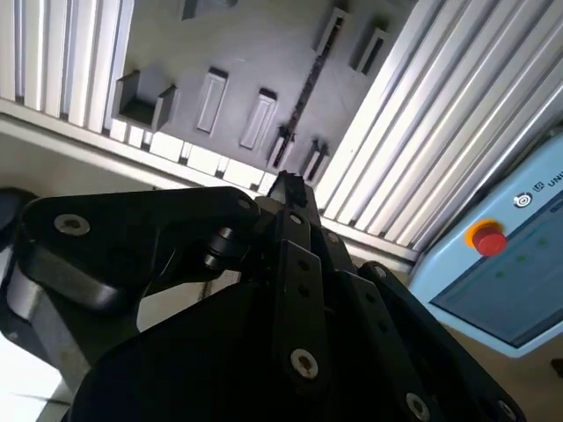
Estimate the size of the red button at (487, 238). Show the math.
Real size ≈ 3.1 cm
Edge pixels: (482, 227), (496, 254)
Apparent size = sqrt((496 - 482)^2 + (254 - 227)^2) = 30 px
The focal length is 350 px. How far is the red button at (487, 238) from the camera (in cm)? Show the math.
Depth = focal length * real size / apparent size = 350 * 3.1 / 30 = 36.2 cm
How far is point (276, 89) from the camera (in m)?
0.311
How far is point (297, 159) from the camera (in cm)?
34.7
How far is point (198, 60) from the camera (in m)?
0.299
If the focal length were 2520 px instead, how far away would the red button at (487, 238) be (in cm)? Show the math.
Depth = focal length * real size / apparent size = 2520 * 3.1 / 30 = 260.4 cm
